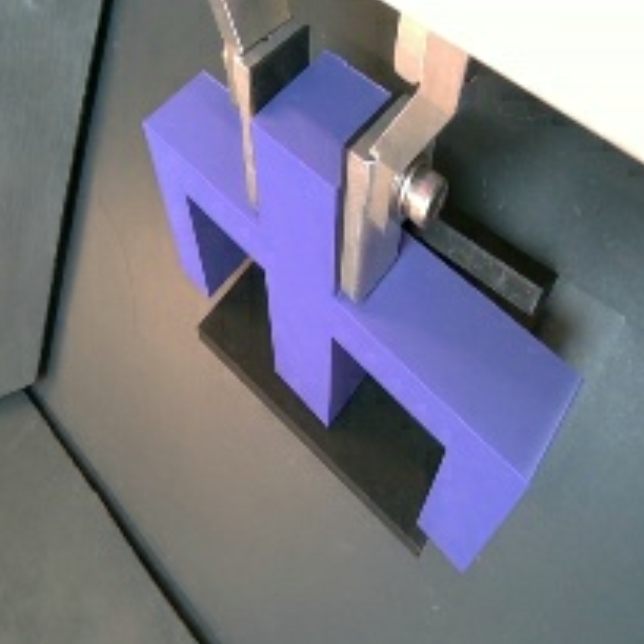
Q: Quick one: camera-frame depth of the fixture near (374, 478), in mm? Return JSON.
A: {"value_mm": 192}
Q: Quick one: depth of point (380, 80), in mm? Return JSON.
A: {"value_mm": 208}
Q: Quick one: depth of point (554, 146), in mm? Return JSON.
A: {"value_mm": 182}
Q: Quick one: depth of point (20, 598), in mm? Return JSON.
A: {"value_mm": 301}
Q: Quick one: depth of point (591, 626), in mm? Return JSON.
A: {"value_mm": 190}
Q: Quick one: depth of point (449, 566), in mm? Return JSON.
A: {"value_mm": 215}
